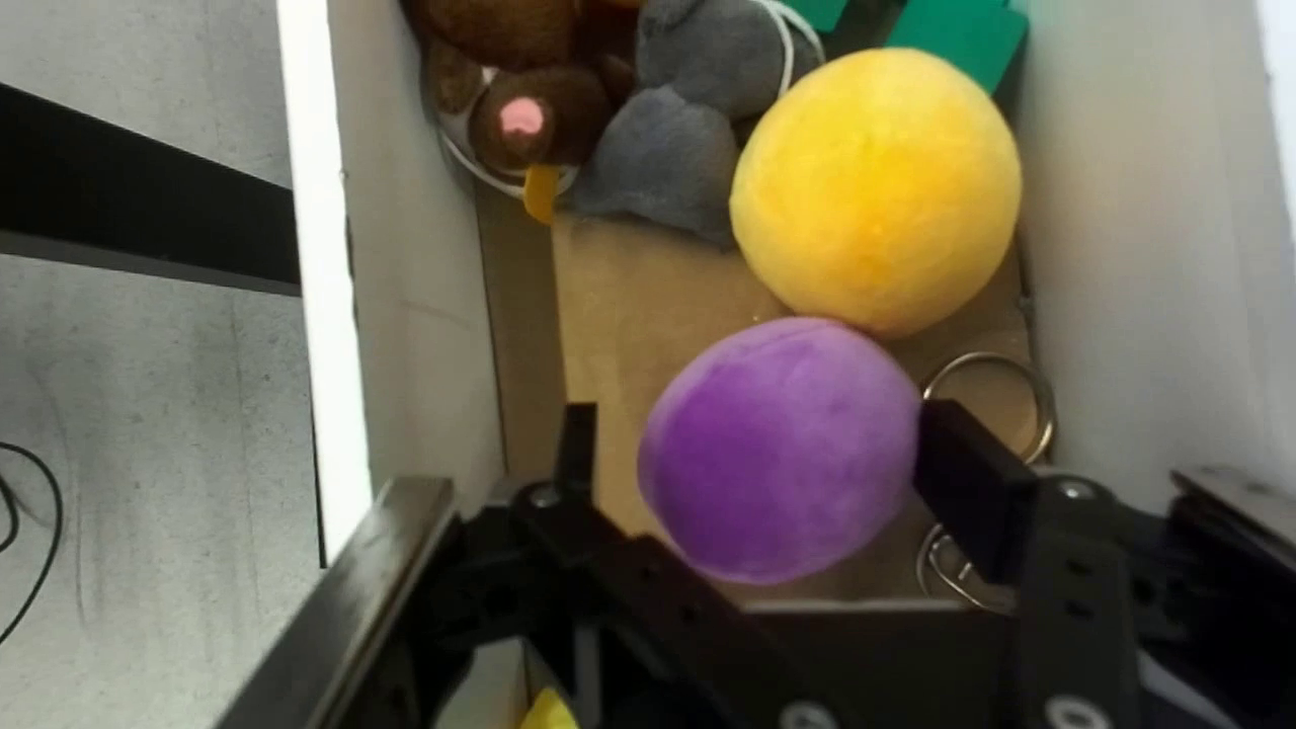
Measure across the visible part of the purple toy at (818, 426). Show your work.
Real size ≈ 6.2 cm
Opposite edges: (664, 529), (902, 371)
Apparent size = √((902 - 664)² + (529 - 371)²) = 286 px
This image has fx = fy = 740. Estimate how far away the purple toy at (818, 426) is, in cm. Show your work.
Distance = focal length · real size / apparent size = 740 · 6.2 / 286 = 16.0 cm
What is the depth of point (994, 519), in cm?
13.5
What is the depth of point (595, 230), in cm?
21.7
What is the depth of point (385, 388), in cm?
15.9
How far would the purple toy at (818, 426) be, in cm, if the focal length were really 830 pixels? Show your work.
Distance = focal length · real size / apparent size = 830 · 6.2 / 286 = 18.0 cm
